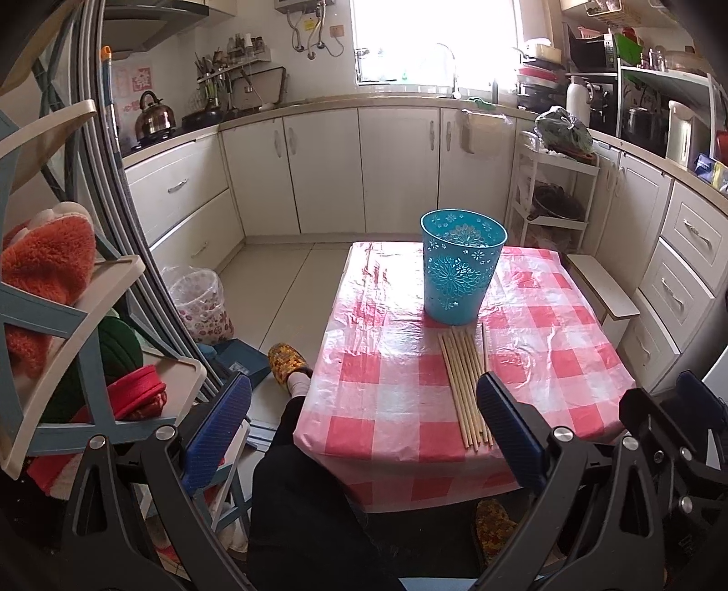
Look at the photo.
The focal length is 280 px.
### Pixel (194, 419) and the bucket near (462, 266): which is further from the camera? Reply in plain English.
The bucket near (462, 266) is further.

### Could you estimate how far the chopsticks near (464, 387) is from the camera? Roughly is fine. Reply in plain English.
35 cm from the camera.

### Please compare pixel (441, 165) and pixel (366, 218) and say which is nearer to the camera. Reply in plain English.
Pixel (441, 165) is closer.

### Distance from camera to pixel (190, 406): does it exceed 47 cm? True or false?
false

### what is distance between the chopsticks near (464, 387) and the bucket near (462, 266)
Roughly is fine. Reply in plain English.
~17 cm

